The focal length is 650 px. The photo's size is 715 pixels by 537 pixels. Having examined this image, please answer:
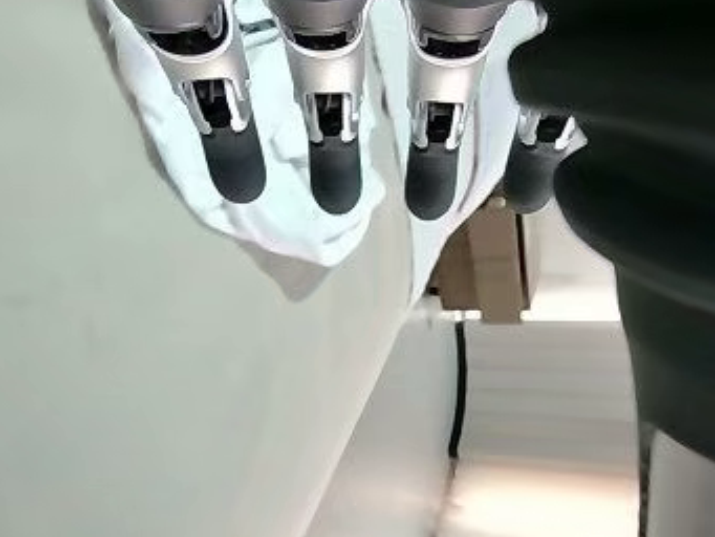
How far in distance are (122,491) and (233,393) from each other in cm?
9.4

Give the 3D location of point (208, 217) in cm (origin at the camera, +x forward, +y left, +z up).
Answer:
(39.0, 8.5, 2.9)

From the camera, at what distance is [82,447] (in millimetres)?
332

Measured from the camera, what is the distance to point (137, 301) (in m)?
0.352

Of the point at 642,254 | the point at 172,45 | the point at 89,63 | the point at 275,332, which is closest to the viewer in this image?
the point at 642,254

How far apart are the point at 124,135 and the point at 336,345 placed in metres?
0.262

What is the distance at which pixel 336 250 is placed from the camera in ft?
1.564

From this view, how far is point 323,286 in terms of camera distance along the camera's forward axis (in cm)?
51.6

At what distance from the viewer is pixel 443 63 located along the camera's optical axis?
0.141 metres

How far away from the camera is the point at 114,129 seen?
336 mm

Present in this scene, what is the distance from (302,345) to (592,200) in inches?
17.13

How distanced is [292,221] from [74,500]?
208 millimetres

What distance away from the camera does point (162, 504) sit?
0.376 meters

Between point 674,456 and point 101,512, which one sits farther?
point 101,512

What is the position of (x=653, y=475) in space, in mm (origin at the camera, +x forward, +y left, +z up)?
(80, -38, -26)

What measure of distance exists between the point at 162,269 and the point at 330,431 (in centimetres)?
25.5

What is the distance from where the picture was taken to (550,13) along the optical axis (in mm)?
66

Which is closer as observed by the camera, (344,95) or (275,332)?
(344,95)

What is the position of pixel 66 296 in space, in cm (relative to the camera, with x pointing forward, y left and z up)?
(31.9, 13.9, -1.5)

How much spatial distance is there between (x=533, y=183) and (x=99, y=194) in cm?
24.6

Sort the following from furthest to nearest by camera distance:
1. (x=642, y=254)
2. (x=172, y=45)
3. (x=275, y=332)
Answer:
(x=275, y=332), (x=172, y=45), (x=642, y=254)

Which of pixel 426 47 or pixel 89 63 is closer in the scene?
pixel 426 47

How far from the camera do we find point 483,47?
0.136m
